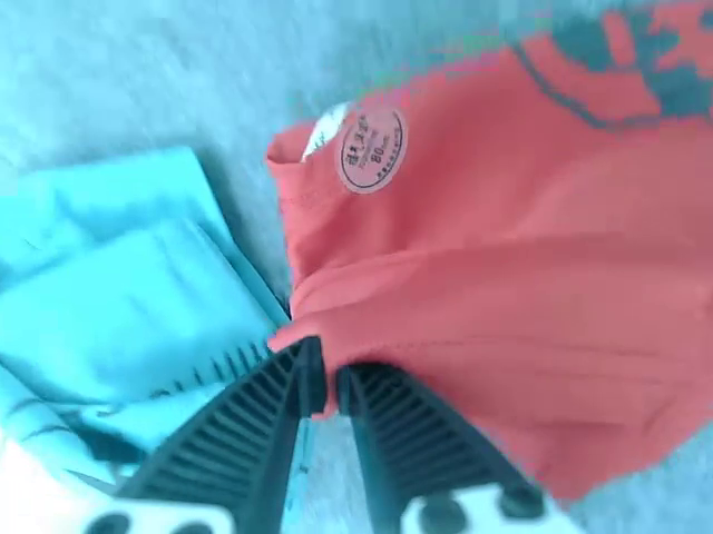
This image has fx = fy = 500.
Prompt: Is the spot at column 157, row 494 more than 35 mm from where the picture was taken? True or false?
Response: True.

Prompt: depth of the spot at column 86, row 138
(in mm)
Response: 238 mm.

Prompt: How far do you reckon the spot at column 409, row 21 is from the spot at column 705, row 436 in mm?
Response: 242 mm.

